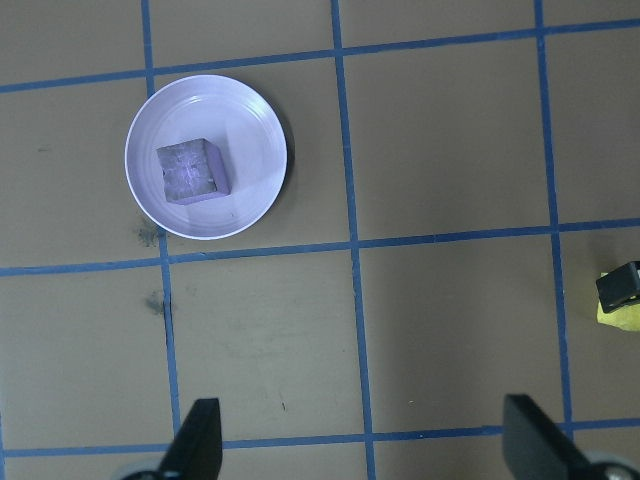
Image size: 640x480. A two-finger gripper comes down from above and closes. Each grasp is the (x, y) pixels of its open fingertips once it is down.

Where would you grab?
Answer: [[161, 179], [231, 168]]

